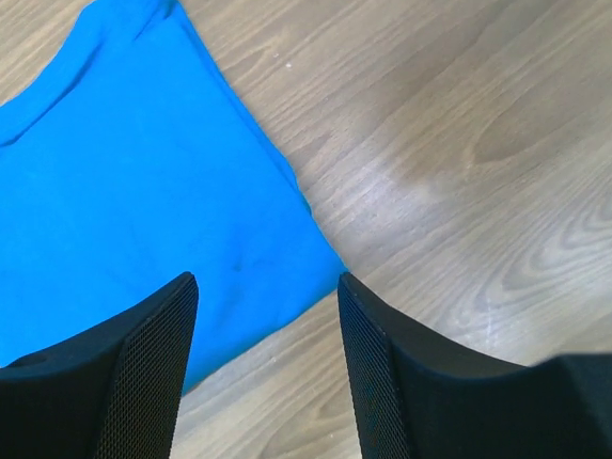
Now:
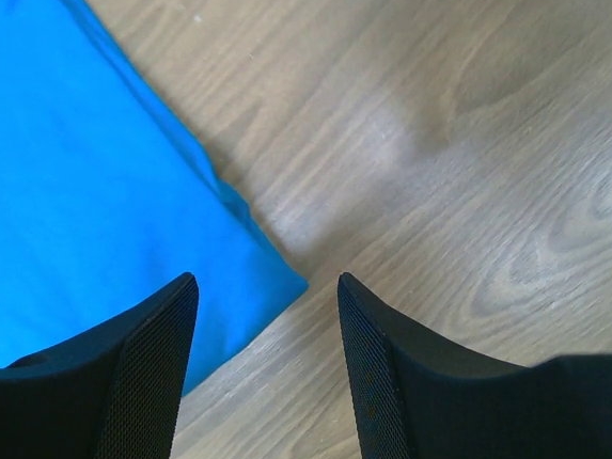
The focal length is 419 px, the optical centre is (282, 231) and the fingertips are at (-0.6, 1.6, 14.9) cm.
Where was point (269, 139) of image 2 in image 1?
[333, 161]
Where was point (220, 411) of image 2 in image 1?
[264, 373]
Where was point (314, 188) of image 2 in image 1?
[364, 202]
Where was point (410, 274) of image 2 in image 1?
[430, 275]
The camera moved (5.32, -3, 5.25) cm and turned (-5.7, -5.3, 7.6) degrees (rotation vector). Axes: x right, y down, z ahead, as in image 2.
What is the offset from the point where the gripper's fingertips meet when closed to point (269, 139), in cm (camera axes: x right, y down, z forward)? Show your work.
In image 1: (333, 161)
Lens distortion: small
With the camera's turn undone = (333, 161) rotated by (5.7, 5.3, -7.6) degrees = (361, 107)
Disparity in x = 361 − 269 = 92 px
Pixels from centre = 361 − 282 = 79 px
Depth = (focal length × move right − pixels from centre × move ahead) ÷ disparity = (419 × 5.32 − 79 × 5.25) ÷ 92 = (2229.08 − 414.75) ÷ 92 = 1814.33 ÷ 92 = 19.7 cm
Right of the camera = (x − centre x) × depth ÷ focal length = (269 − 282) × 19.7 ÷ 419 = -0.6 cm
Down from the camera = (y − centre y) × depth ÷ focal length = (139 − 231) × 19.7 ÷ 419 = -4.3 cm
From the fingertips = (right, down, depth) − fingertips = (-0.6, -4.3, 19.7) − (-0.6, 1.6, 14.9) = (0.0, -5.9, 4.8) cm
Between the fingers? no
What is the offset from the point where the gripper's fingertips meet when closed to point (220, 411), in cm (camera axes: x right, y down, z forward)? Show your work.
In image 1: (264, 373)
Lens distortion: small
With the camera's turn undone = (264, 373) rotated by (5.7, 5.3, -7.6) degrees = (318, 327)
Disparity in x = 318 − 220 = 98 px
Pixels from centre = 318 − 282 = 36 px
Depth = (focal length × move right − pixels from centre × move ahead) ÷ disparity = (419 × 5.32 − 36 × 5.25) ÷ 98 = (2229.08 − 189) ÷ 98 = 2040.08 ÷ 98 = 20.8 cm
Right of the camera = (x − centre x) × depth ÷ focal length = (220 − 282) × 20.8 ÷ 419 = -3.1 cm
Down from the camera = (y − centre y) × depth ÷ focal length = (411 − 231) × 20.8 ÷ 419 = 8.9 cm
From the fingertips = (right, down, depth) − fingertips = (-3.1, 8.9, 20.8) − (-0.6, 1.6, 14.9) = (-2.5, 7.3, 5.9) cm
Between the fingers? no
